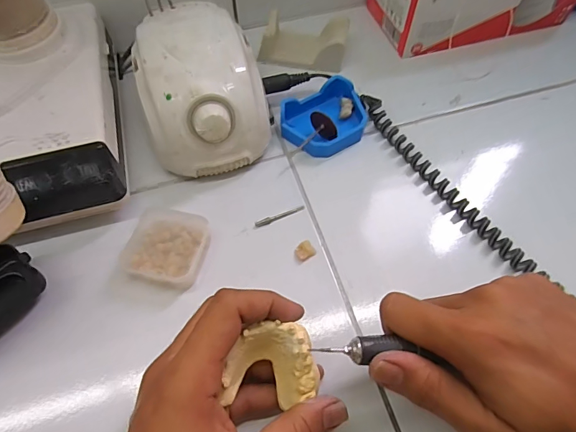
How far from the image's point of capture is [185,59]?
314mm

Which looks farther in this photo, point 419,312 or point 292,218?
point 292,218

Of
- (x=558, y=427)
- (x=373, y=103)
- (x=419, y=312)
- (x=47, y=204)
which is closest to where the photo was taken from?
(x=558, y=427)

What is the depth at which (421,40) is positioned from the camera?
41.6 centimetres

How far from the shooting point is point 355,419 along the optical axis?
10.09 inches

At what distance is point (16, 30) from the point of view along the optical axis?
30.8cm

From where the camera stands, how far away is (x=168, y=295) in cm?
30.4

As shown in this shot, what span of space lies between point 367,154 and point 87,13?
287 millimetres

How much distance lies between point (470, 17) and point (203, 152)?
28.6 centimetres

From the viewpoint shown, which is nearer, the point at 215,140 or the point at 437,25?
the point at 215,140

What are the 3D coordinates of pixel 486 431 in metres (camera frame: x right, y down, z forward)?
(0.095, 0.103, 0.193)

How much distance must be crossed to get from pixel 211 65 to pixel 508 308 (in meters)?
0.261

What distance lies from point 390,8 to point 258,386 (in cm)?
38.9

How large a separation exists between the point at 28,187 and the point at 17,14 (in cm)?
13.6

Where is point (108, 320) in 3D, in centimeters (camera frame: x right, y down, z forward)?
(-14.7, 8.5, 32.5)

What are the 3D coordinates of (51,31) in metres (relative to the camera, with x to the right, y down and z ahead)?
(-0.194, -0.151, 0.325)

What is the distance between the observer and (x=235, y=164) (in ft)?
1.121

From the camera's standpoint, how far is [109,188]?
0.300 m

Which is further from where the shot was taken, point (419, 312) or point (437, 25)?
point (437, 25)

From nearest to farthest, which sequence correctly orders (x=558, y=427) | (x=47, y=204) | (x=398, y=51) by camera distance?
(x=558, y=427)
(x=47, y=204)
(x=398, y=51)

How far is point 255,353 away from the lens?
0.246 m

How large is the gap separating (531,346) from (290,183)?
0.698 feet

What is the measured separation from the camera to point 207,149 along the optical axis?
12.79 inches
